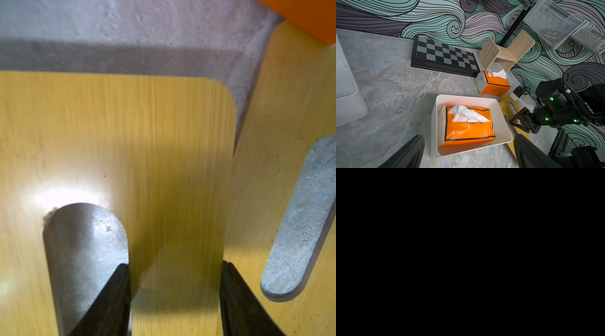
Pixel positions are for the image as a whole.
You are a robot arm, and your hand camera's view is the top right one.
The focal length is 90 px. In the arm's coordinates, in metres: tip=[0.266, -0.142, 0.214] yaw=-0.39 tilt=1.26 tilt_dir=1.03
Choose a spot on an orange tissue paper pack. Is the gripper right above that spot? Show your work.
Orange tissue paper pack: pixel (467, 131)
Spot straight below the gripper: (439, 159)
Error right in the picture ≈ 0.061 m
Error up in the picture ≈ 0.061 m
Picture right, in the arm's axes = (cos(yaw), sin(yaw)) = (cos(-0.39), sin(-0.39)) = (0.925, -0.380)
Picture up, in the arm's axes = (-sin(yaw), cos(yaw)) = (0.380, 0.925)
Move = error right · picture right + error up · picture up = 0.061 · (0.925, -0.380) + 0.061 · (0.380, 0.925) = (0.080, 0.033) m
Goal = tip + move = (0.266, -0.142) + (0.080, 0.033) = (0.346, -0.109) m
Length of the move = √(0.080² + 0.033²) = 0.087 m
Lined up (within 0.02 m)? 0.087 ≥ 0.02, so no
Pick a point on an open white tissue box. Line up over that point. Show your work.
Open white tissue box: pixel (502, 116)
Spot straight below the gripper: (439, 159)
Error right in the picture ≈ 0.188 m
Error up in the picture ≈ 0.122 m
Picture right, in the arm's axes = (cos(yaw), sin(yaw)) = (cos(-0.39), sin(-0.39)) = (0.925, -0.380)
Picture up, in the arm's axes = (-sin(yaw), cos(yaw)) = (0.380, 0.925)
Move = error right · picture right + error up · picture up = 0.188 · (0.925, -0.380) + 0.122 · (0.380, 0.925) = (0.220, 0.041) m
Goal = tip + move = (0.266, -0.142) + (0.220, 0.041) = (0.486, -0.101) m
Length of the move = √(0.220² + 0.041²) = 0.224 m
Lined up before the move (within 0.02 m)? 0.224 ≥ 0.02, so no
